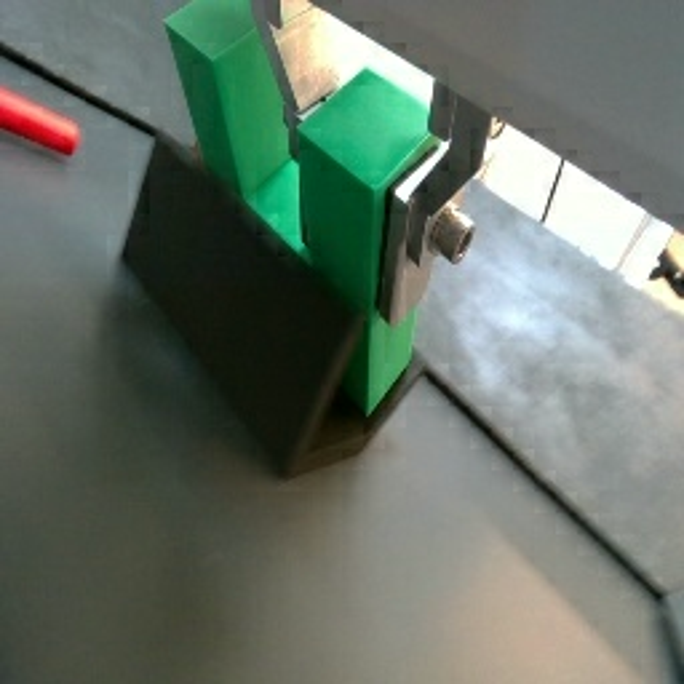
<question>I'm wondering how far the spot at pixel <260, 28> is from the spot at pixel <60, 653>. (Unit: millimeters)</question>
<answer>approx 116 mm</answer>
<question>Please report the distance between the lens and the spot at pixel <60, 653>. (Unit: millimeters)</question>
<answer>Approximately 70 mm.</answer>
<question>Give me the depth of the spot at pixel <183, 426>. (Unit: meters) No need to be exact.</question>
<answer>The depth is 0.13 m.</answer>
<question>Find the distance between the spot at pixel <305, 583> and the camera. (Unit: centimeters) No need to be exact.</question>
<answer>I'd estimate 11 cm.</answer>
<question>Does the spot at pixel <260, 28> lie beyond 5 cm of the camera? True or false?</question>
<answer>True.</answer>
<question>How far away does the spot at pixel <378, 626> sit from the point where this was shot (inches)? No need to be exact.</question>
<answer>Roughly 5 in from the viewpoint.</answer>
